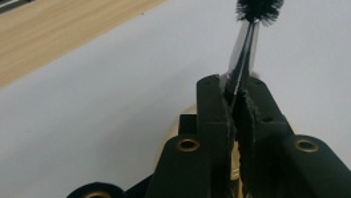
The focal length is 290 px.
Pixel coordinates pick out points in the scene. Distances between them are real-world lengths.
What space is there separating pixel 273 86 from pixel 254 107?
0.781 feet

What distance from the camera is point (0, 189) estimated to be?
0.250 meters

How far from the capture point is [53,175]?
256 millimetres

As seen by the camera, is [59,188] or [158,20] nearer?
[59,188]

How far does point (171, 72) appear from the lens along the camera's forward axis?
12.03 inches

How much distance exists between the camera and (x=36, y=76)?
0.290m

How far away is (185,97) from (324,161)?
0.233m

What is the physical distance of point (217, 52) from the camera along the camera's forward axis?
322 millimetres

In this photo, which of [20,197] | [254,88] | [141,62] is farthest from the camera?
[141,62]

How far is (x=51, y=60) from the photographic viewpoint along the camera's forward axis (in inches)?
12.68

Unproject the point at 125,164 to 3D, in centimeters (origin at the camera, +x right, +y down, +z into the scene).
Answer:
(-4.3, 5.7, 26.4)

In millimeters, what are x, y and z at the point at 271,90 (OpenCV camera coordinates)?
(106, -9, 309)

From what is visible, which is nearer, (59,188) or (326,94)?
(59,188)

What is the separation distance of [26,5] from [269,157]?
359 mm

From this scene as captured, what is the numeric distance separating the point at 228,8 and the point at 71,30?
0.188 metres

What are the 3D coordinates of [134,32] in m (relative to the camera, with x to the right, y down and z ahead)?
(-0.044, -0.074, 0.322)

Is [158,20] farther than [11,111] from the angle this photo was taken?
Yes

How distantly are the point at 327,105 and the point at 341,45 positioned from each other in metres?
0.094

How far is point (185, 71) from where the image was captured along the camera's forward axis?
30.8 cm

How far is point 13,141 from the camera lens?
0.265m

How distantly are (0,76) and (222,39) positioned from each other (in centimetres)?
23.7

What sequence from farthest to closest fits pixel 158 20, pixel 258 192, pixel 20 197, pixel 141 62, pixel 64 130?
1. pixel 158 20
2. pixel 141 62
3. pixel 64 130
4. pixel 20 197
5. pixel 258 192

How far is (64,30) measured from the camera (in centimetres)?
34.0
